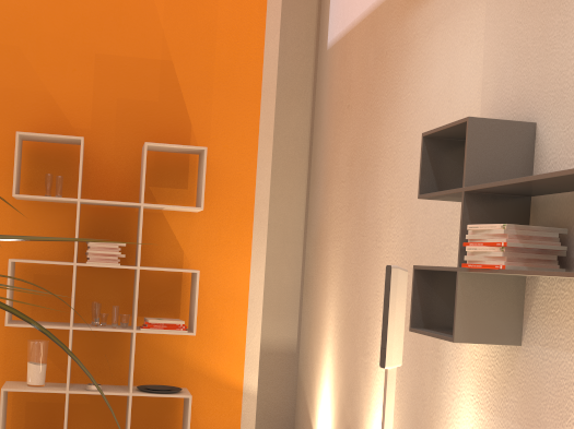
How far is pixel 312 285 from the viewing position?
671cm

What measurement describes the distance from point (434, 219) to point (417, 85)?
0.77 meters

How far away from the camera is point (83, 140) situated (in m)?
6.05

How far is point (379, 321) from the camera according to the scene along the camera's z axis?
5093mm

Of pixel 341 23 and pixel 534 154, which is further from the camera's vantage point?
pixel 341 23

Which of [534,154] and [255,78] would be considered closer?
[534,154]

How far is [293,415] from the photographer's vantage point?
7134mm

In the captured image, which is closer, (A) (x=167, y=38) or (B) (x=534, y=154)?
(B) (x=534, y=154)

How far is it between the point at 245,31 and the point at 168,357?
7.46 ft

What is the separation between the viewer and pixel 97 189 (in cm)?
643

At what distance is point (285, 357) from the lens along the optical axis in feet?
23.4

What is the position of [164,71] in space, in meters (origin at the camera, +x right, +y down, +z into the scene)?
(-0.82, -0.95, 6.54)

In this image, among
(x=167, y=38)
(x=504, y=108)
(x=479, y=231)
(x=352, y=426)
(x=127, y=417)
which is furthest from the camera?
(x=167, y=38)

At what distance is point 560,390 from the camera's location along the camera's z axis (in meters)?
3.12

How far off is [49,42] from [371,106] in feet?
7.39

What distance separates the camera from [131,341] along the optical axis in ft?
20.4

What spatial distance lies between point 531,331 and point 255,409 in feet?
11.6

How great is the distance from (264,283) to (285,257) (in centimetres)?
59

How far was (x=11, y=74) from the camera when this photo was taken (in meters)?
6.34

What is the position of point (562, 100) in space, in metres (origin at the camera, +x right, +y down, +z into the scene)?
(0.92, -0.38, 3.28)

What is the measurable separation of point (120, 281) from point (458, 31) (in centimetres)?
309

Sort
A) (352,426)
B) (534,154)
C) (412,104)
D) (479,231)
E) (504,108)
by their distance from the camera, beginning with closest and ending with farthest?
(479,231) < (534,154) < (504,108) < (412,104) < (352,426)

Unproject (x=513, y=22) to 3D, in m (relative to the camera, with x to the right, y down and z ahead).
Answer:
(0.85, -0.72, 3.73)
